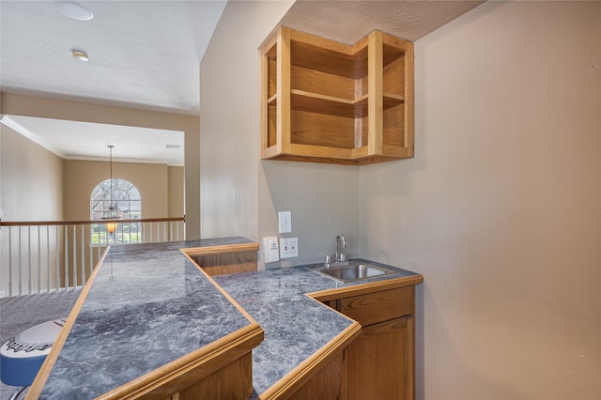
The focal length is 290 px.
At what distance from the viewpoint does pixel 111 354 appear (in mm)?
463

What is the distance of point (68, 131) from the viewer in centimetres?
471

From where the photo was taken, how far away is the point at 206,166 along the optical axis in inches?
112

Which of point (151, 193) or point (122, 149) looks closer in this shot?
point (122, 149)

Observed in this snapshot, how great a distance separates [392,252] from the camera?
5.68 feet

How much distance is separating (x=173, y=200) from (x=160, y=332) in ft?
29.2

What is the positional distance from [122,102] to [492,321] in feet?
15.3

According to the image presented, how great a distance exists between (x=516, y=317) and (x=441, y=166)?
72 centimetres

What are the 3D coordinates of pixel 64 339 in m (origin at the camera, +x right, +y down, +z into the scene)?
(-0.41, 0.24, 0.51)

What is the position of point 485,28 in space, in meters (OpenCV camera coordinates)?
(0.80, -0.74, 1.27)

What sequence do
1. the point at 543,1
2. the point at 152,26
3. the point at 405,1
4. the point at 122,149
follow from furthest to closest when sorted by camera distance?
1. the point at 122,149
2. the point at 152,26
3. the point at 405,1
4. the point at 543,1

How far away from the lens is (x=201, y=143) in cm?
309

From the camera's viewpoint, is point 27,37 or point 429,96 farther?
point 27,37

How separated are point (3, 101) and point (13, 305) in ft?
7.93

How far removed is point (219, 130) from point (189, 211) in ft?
7.65

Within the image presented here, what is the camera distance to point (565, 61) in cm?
102

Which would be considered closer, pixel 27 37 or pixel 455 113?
pixel 455 113

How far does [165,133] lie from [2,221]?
2.36 meters

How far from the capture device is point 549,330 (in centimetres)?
107

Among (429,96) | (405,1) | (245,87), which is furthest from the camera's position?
(245,87)

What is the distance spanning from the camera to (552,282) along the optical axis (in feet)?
3.49

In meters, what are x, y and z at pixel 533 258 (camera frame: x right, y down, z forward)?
(0.89, 0.22, 1.12)

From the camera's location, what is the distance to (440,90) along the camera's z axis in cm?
146
